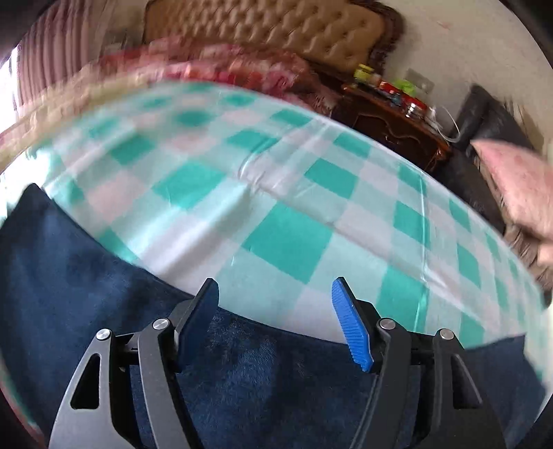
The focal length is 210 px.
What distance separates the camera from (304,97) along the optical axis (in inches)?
30.52

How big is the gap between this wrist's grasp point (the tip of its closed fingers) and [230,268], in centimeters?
4.1

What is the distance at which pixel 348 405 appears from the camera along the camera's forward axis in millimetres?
90

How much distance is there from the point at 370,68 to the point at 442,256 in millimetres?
1135

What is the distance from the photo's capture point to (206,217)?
0.17 m

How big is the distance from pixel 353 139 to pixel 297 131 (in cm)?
10.4

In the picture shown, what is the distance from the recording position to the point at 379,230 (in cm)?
20.1

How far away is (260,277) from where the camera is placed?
148mm

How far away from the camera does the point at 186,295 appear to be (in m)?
0.12

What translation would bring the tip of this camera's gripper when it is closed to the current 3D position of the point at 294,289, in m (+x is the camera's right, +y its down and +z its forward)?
(0.011, 0.006, 0.019)

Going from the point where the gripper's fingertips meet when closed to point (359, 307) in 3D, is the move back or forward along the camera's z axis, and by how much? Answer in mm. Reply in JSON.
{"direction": "back", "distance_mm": 44}

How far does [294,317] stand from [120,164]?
24.2cm

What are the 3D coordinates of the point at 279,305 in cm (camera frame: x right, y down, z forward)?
(0.1, 5.1, 13.8)

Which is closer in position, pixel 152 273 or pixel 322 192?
pixel 152 273

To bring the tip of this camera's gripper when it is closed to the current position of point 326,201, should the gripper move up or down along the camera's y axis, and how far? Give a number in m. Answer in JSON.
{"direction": "up", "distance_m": 0.065}

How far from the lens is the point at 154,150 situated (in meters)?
0.21

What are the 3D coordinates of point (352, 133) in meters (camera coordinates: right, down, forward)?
(0.133, -0.170, 0.336)

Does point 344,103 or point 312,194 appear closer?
point 312,194

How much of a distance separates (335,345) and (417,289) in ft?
0.35

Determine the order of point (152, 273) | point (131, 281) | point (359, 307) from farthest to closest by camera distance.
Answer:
point (152, 273) > point (131, 281) > point (359, 307)

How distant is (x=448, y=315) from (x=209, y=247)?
23.5 centimetres

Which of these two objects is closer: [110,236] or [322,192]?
[110,236]

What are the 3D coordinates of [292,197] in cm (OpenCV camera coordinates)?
(1.4, -3.1, 20.4)

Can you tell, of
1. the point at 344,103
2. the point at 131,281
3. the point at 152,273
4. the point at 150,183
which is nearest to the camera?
the point at 131,281

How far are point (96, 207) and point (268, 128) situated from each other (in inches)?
9.70

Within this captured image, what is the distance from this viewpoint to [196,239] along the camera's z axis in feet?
0.52

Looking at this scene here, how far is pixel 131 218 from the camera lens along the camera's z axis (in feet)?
0.52
